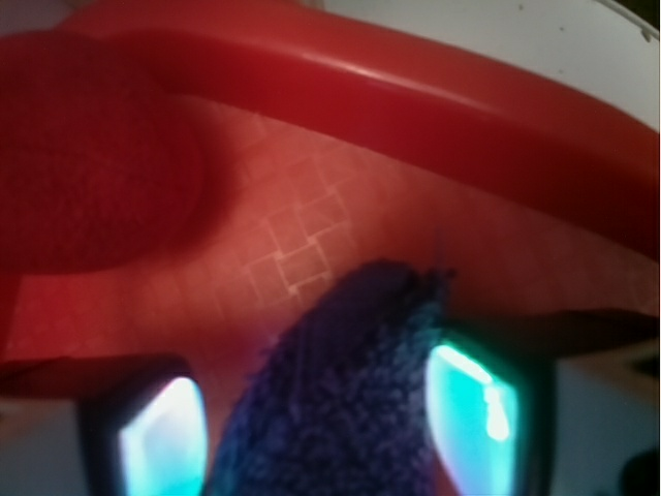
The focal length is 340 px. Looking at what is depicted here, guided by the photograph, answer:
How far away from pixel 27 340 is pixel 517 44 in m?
0.157

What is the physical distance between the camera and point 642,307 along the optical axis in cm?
7.0

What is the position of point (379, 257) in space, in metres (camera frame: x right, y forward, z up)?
(0.015, 0.080, -0.001)

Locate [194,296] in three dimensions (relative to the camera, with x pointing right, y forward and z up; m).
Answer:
(-0.031, 0.087, -0.011)

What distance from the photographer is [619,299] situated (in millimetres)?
71

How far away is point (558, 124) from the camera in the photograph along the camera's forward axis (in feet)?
0.184

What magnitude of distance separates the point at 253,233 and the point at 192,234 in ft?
0.054

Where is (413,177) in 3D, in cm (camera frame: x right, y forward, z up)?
(2.4, 8.0, 1.8)

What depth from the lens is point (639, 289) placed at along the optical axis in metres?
0.070

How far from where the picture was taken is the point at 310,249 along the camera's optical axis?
0.272 feet

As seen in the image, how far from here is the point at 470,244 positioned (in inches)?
3.05

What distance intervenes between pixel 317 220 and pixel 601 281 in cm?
6.7

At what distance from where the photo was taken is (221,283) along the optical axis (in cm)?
8.6

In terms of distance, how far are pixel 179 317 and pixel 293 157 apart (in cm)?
5.0

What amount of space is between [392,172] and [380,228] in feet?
0.045

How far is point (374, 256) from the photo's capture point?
81 millimetres

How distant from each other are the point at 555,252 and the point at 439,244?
0.026m

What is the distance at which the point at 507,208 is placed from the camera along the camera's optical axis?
0.077 m
